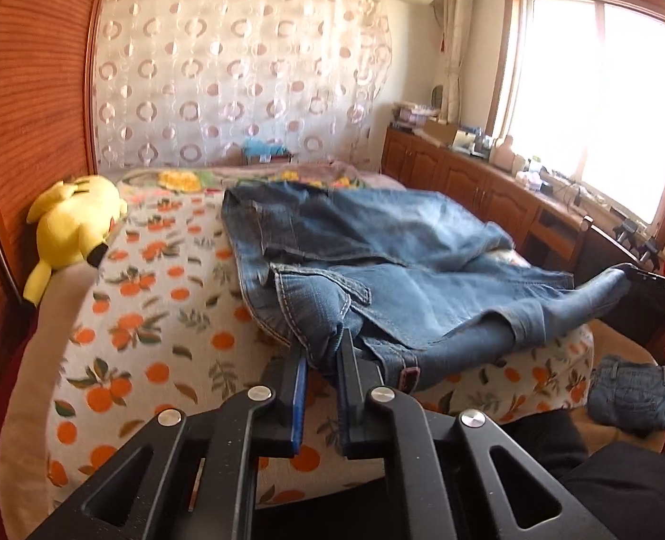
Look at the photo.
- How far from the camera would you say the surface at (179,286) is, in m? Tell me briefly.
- Depth: 0.27 metres.
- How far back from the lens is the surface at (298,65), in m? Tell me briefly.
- 1.65 metres.
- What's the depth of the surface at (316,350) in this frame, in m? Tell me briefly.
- Around 0.11 metres.
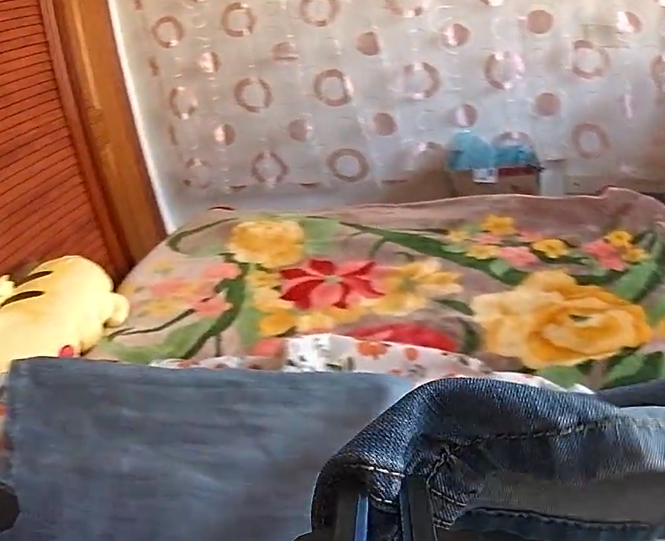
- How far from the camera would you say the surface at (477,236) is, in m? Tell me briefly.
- Depth: 1.10 metres.
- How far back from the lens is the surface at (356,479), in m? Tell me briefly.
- 0.11 metres.
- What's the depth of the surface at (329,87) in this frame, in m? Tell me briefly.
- Around 1.86 metres.
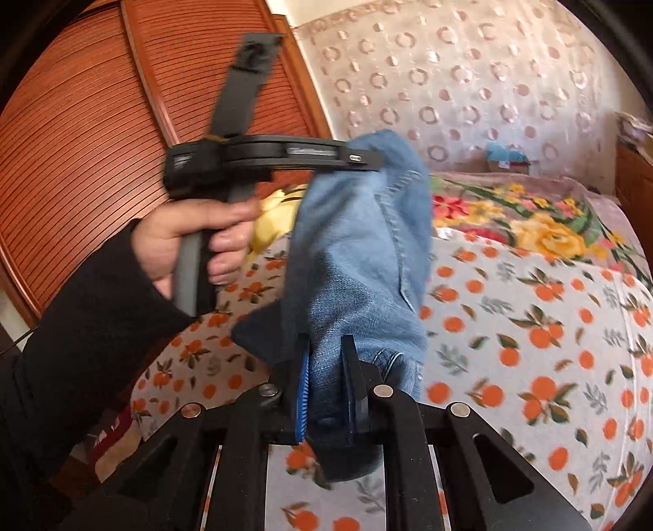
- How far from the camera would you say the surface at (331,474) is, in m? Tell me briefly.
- Depth: 0.11 metres.
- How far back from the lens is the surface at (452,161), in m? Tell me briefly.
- 1.62 metres.
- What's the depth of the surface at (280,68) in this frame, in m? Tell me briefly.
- Around 0.88 metres.
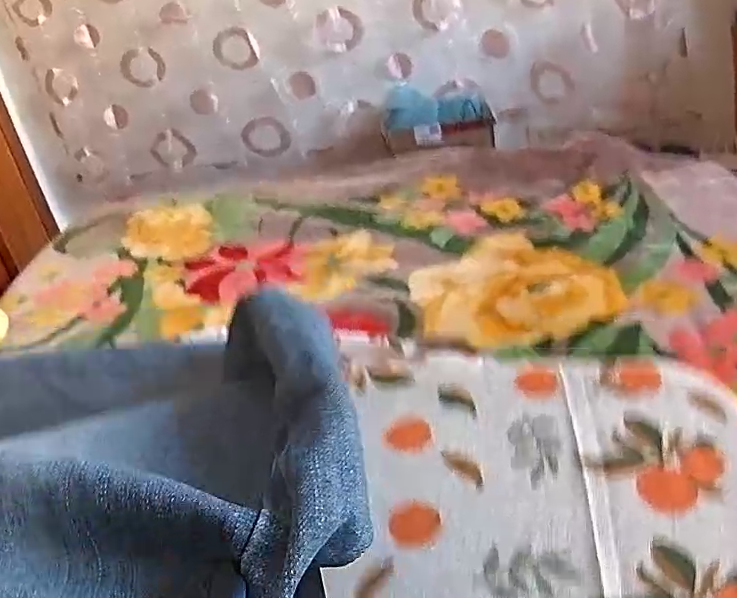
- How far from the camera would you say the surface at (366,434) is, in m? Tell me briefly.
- Depth: 0.27 metres.
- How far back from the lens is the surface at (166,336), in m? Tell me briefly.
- 0.88 metres.
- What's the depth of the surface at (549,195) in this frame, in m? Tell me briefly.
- Around 1.08 metres.
